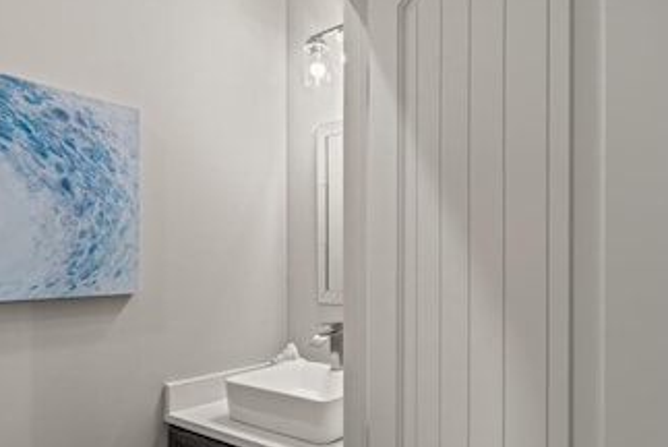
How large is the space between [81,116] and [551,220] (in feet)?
4.91

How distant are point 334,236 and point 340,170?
0.87 ft

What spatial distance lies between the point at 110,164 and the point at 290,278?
0.85 metres

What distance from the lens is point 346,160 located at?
3.61 feet

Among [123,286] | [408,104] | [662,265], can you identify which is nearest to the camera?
[662,265]

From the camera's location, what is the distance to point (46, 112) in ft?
5.11

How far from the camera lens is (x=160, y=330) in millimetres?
1803

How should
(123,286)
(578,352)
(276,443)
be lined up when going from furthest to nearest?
(123,286), (276,443), (578,352)

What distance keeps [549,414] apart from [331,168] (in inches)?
63.4

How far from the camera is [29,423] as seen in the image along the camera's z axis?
58.6 inches

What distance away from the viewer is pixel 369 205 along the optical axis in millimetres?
964

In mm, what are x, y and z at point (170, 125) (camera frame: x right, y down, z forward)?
(-544, -327, 1863)

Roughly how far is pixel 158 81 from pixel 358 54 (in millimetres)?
994

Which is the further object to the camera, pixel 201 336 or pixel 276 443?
pixel 201 336

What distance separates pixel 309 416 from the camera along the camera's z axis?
1.39 meters

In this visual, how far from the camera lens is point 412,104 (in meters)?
0.83

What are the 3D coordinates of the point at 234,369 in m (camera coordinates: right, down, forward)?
(-0.37, 0.58, 2.00)

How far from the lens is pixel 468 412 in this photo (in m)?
0.65

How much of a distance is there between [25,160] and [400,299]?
1.18 metres

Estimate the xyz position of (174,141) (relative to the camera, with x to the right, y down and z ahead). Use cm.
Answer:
(-53, -27, 187)

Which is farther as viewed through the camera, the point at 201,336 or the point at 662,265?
the point at 201,336

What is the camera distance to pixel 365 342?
0.98 m

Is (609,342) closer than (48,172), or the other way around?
(609,342)
